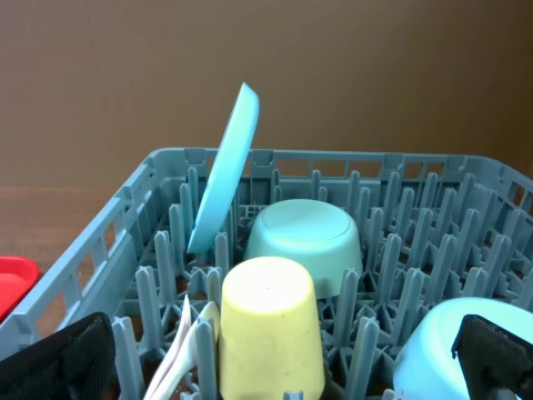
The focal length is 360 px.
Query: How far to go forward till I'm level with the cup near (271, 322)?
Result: Roughly 8.5 centimetres
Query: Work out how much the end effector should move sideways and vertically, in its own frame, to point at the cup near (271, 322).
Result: Left: 0.9 centimetres / down: 7.8 centimetres
